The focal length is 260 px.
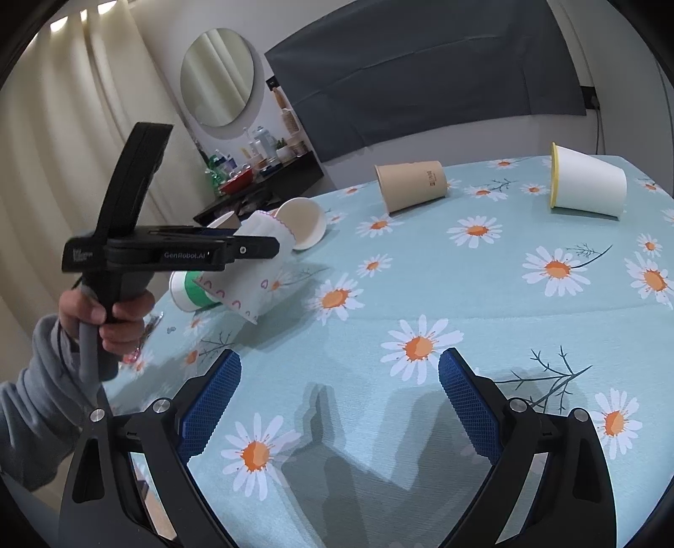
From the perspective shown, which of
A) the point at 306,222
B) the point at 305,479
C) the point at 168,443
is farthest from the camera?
the point at 306,222

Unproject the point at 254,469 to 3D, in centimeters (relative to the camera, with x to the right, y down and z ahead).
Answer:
(-5.3, 12.3, 13.0)

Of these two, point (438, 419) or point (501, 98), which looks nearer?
point (438, 419)

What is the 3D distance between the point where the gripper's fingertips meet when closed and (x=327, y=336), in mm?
80

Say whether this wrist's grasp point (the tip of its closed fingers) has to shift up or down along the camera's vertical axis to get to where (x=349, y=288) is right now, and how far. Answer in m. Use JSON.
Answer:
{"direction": "up", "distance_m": 0.029}

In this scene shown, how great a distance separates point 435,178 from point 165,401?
1.108ft

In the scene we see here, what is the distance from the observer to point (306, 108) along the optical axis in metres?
0.92

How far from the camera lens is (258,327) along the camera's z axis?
257 millimetres

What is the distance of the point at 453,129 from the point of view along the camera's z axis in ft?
2.44

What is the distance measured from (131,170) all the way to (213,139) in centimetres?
144.0

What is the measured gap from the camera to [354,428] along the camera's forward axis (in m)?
0.14

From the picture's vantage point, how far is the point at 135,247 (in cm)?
11.6

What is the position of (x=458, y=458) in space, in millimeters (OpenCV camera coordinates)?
(61, 88, 96)

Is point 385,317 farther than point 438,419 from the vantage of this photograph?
Yes

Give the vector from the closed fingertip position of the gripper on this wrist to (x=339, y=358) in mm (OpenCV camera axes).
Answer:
(2, 20, 55)

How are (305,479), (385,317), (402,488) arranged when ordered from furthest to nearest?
(385,317) → (305,479) → (402,488)

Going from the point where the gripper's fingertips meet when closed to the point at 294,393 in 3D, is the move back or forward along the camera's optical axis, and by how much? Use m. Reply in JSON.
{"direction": "forward", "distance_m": 0.044}

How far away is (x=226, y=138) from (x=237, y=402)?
141.6 cm

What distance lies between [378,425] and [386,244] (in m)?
0.20

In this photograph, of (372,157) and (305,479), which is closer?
(305,479)

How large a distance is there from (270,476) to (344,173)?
3.711ft

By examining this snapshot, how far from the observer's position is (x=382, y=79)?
2.358 feet

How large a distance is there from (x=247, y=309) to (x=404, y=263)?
0.15 m

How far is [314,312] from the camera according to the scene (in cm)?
23.9

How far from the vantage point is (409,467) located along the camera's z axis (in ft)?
0.34

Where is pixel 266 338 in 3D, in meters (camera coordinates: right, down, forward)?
(-0.066, 0.055, 0.238)

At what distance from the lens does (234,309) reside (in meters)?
0.20
